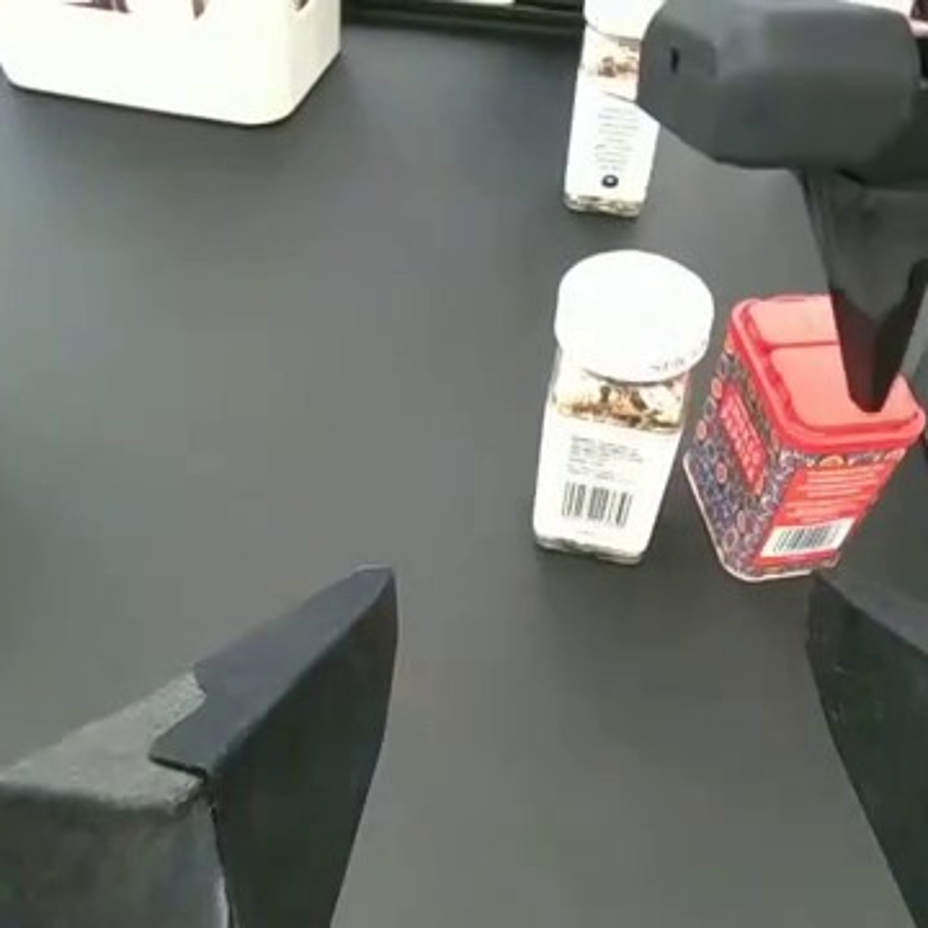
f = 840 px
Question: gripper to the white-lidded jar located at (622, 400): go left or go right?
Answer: I'm going with right.

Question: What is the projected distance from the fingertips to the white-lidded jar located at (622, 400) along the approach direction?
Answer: 14.1 centimeters or so.

